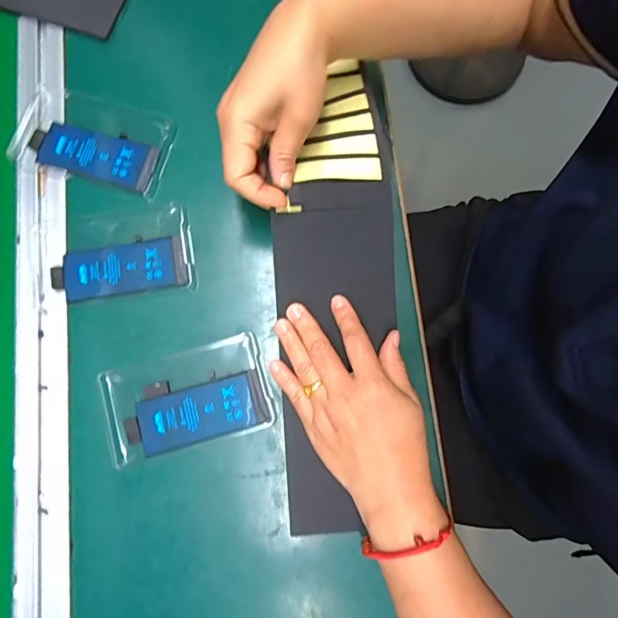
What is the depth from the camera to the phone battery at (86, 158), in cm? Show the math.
Opposite edges: (31, 136), (154, 173)
Physical span across the view ≈ 11.4 cm
Apparent span = √((154 - 31)² + (173 - 136)²) = 128 px
Focal length ≈ 410 px
Distance = focal length · physical span / apparent span = 410 · 11.4 / 128 = 36.5 cm
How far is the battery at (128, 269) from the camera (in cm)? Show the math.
Opposite edges: (51, 283), (187, 262)
Physical span across the view ≈ 11.6 cm
Apparent span = √((187 - 51)² + (283 - 262)²) = 138 px
Distance = focal length · physical span / apparent span = 410 · 11.6 / 138 = 34.5 cm
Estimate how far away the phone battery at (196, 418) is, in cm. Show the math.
Opposite edges: (126, 435), (264, 398)
Physical span across the view ≈ 11.5 cm
Apparent span = √((264 - 126)² + (435 - 398)²) = 143 px
Distance = focal length · physical span / apparent span = 410 · 11.5 / 143 = 33.0 cm
